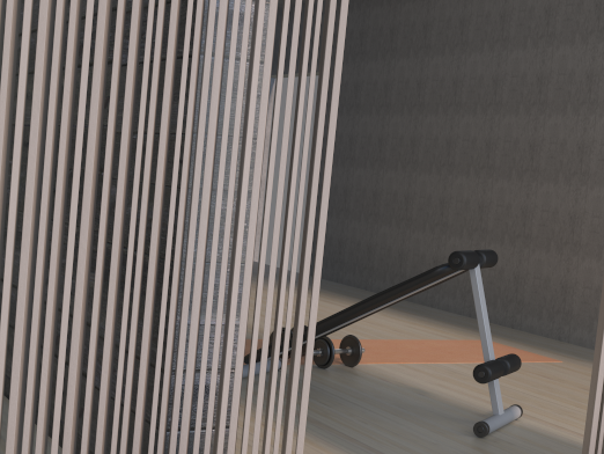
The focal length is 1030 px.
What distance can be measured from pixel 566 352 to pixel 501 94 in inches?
89.0

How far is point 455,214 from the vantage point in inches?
333

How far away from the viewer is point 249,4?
217cm

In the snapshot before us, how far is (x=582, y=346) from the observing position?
7161 mm

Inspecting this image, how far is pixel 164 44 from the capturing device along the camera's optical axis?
9.42 feet

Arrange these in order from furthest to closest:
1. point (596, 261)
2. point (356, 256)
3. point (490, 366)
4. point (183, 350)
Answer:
point (356, 256)
point (596, 261)
point (490, 366)
point (183, 350)

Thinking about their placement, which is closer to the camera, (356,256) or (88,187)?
(88,187)

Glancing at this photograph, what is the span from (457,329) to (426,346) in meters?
1.04

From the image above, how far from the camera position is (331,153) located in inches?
90.8

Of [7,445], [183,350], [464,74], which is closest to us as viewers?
[7,445]

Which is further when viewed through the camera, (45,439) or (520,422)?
(520,422)

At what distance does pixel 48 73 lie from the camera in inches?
78.9

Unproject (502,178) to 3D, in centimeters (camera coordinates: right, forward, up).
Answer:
(156, 799, 37)

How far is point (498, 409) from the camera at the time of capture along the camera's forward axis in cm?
436

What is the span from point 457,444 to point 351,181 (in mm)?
5933

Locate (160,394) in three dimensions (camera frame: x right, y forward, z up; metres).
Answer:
(-0.38, 2.76, -0.45)

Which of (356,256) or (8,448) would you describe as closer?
(8,448)

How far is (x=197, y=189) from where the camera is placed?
2.15 meters

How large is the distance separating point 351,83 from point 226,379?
7920 millimetres

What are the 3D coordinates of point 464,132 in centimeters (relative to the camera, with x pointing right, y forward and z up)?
(133, 842, 77)

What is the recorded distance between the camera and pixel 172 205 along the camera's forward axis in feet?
6.97

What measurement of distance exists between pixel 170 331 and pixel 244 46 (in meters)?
0.62

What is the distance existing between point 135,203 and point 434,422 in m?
2.63
